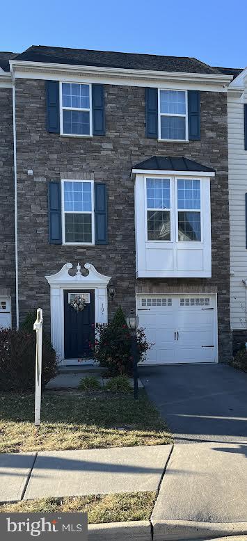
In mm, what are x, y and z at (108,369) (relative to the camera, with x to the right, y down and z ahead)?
(-358, 2430, 10875)

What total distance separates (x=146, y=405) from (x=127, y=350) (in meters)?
2.88

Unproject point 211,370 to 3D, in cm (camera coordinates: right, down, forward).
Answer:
(238, 271, 1206)

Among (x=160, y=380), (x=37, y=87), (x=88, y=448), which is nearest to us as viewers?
(x=88, y=448)

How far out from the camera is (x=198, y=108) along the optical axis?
13359mm

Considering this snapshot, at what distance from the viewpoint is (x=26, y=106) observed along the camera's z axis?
41.3ft

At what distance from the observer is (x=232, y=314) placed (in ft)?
45.0

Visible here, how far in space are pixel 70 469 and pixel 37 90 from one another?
422 inches

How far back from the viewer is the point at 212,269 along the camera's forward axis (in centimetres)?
1317

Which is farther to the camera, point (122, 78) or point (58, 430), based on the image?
point (122, 78)

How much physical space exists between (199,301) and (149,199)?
3.36 metres

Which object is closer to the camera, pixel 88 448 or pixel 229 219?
pixel 88 448

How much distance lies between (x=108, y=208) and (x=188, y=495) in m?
9.42

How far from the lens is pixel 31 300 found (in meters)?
12.3

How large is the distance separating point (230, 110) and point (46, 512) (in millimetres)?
13139

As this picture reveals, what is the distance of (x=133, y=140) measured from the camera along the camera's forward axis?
42.7 feet

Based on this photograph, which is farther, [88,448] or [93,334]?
[93,334]

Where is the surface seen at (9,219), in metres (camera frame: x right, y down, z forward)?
(-3.32, -1.49, 12.93)

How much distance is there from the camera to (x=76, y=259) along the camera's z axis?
41.3 ft

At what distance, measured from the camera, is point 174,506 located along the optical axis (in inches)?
165

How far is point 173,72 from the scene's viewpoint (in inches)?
512

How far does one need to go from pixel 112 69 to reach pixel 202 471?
11.2 metres

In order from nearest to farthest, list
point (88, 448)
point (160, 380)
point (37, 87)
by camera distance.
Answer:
point (88, 448) → point (160, 380) → point (37, 87)
